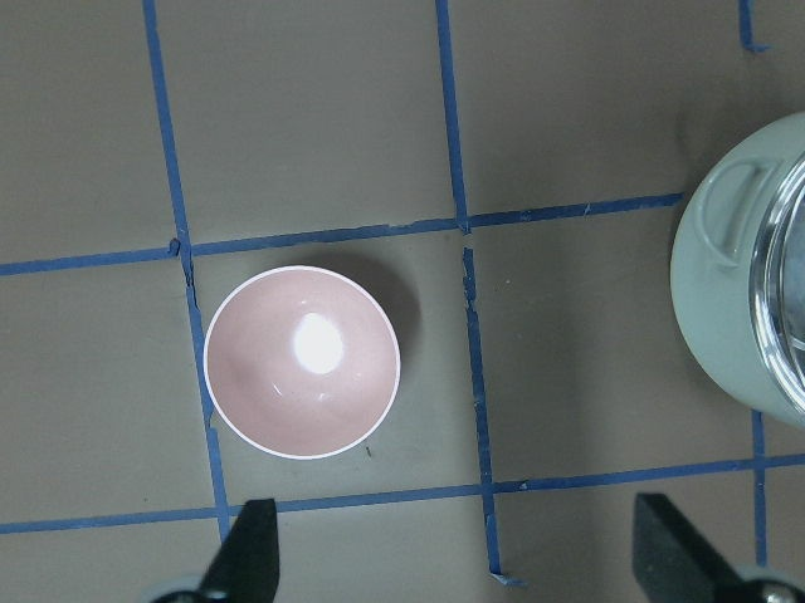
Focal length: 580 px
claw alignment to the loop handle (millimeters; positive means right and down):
208, -93
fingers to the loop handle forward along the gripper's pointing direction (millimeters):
252
